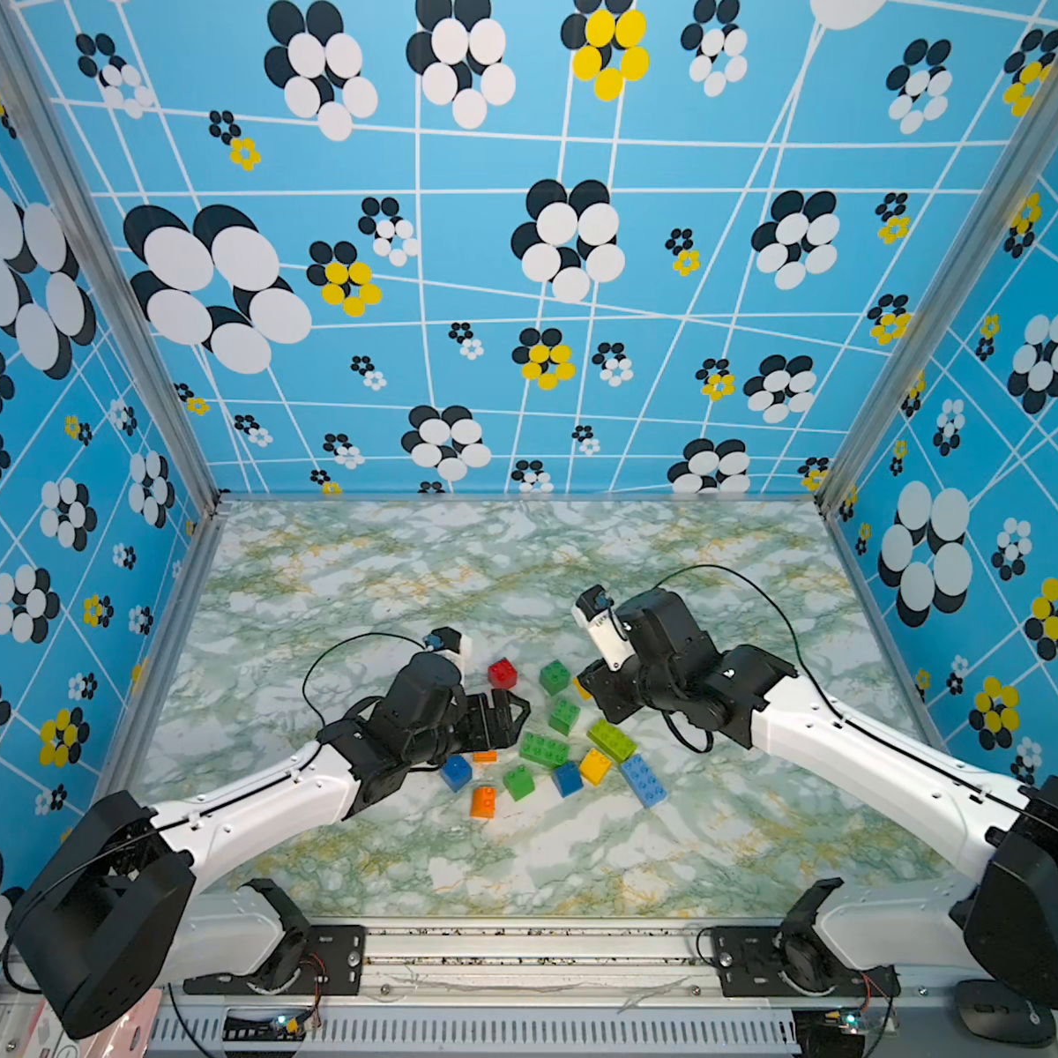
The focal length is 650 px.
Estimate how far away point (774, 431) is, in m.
1.154
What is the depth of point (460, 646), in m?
0.789
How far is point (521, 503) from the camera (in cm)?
121.9
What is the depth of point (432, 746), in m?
0.699
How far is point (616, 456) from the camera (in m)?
1.210
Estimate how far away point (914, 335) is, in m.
0.980
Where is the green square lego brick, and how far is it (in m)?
(555, 675), 0.954 m
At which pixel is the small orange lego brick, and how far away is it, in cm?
(483, 804), 84.6 cm
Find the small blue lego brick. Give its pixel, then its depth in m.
(568, 780), 0.883 m
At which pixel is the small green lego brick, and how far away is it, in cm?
(519, 780), 87.2 cm
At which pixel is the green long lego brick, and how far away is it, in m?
(539, 748), 0.901 m
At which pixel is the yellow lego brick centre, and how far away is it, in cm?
(595, 766), 88.2 cm
